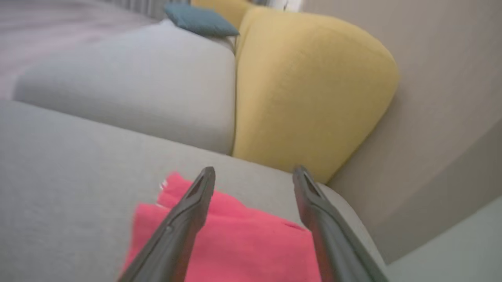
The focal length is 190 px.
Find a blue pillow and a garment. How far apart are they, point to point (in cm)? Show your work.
Blue pillow: at (197, 20), depth ≈ 131.8 cm
Garment: at (253, 247), depth ≈ 17.3 cm
Gap in the image plane ≈ 109.6 cm
Depth gap = 131.8 - 17.3 = 114.5 cm
Straight-line distance = √(gap in the image plane² + depth gap²) = √(109.6² + 114.5²) = 158.5 cm
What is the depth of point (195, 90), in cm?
61.6
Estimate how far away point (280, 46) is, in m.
0.431
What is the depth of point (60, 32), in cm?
140.9
